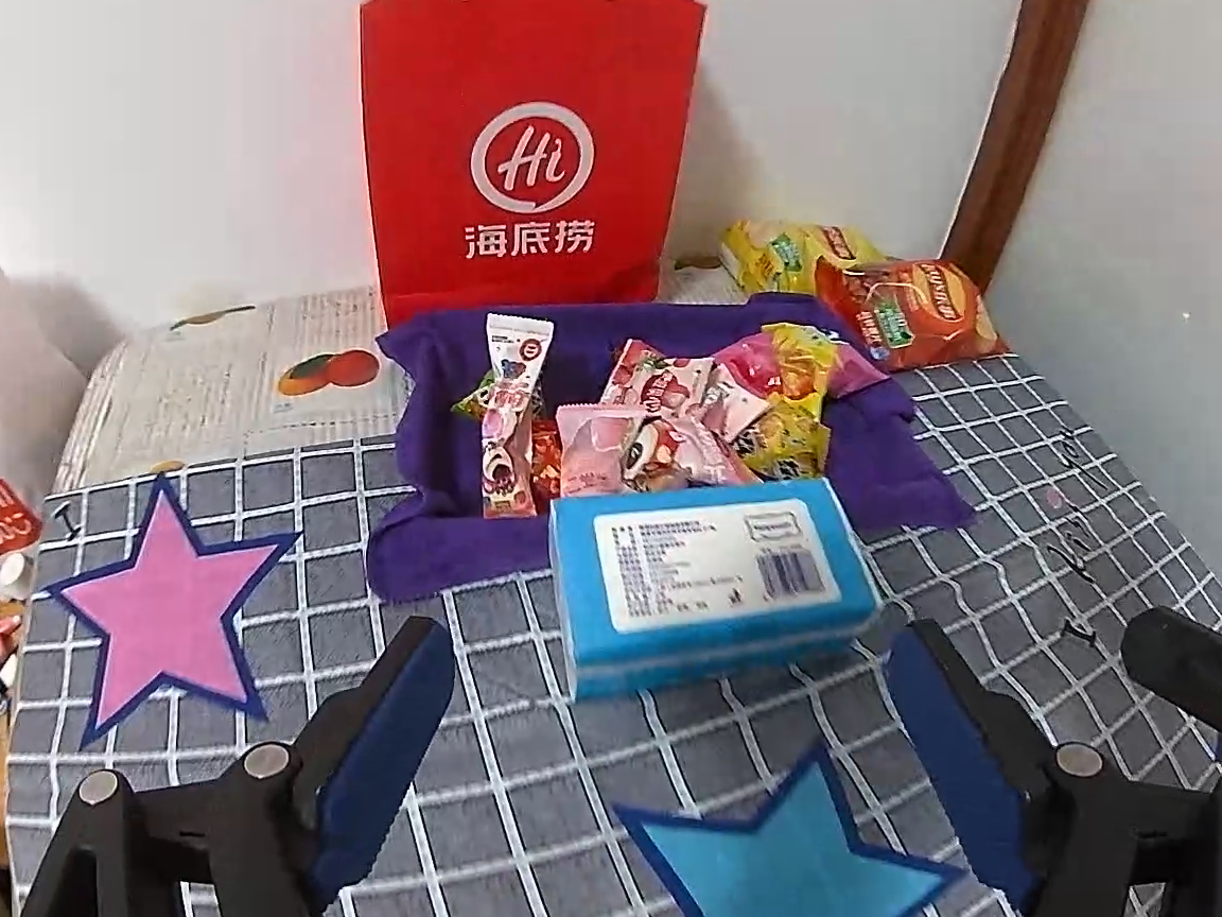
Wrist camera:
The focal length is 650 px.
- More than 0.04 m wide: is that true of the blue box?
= Yep.
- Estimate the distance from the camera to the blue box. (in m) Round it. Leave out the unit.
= 0.31
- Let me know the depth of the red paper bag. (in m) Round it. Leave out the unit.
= 0.38
